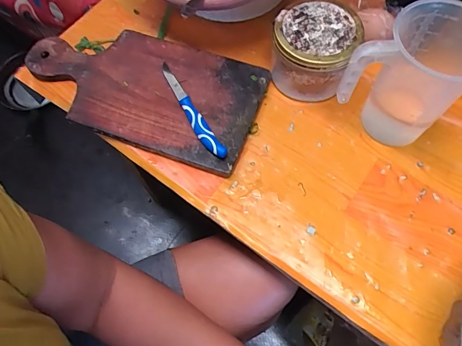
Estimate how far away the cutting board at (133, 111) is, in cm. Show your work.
Endpoints: (29, 50), (252, 126)
True size ≈ 28.3 cm
Apparent size = √((252 − 29)² + (126 − 50)²) = 236 px
Focal length ≈ 370 px
Depth = focal length × true size / apparent size = 370 × 28.3 / 236 = 44.4 cm
